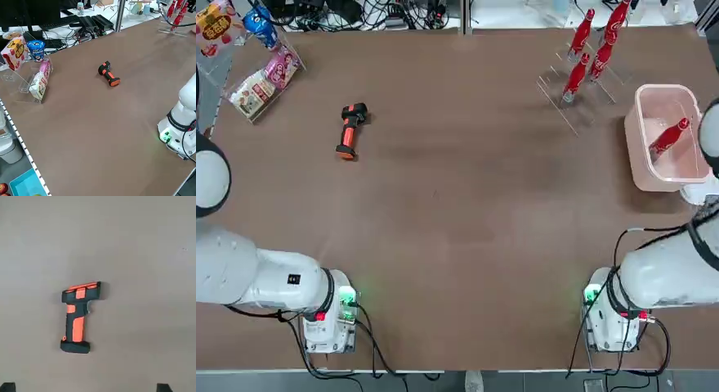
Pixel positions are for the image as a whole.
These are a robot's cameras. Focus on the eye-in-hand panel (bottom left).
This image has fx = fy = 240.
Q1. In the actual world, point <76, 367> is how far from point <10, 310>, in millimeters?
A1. 243

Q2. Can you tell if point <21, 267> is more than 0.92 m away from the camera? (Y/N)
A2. N

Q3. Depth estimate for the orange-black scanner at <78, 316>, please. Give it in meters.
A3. 0.618

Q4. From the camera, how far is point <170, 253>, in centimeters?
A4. 64.2

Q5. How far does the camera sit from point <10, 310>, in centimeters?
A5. 65.0

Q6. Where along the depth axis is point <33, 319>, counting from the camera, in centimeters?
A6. 65.1

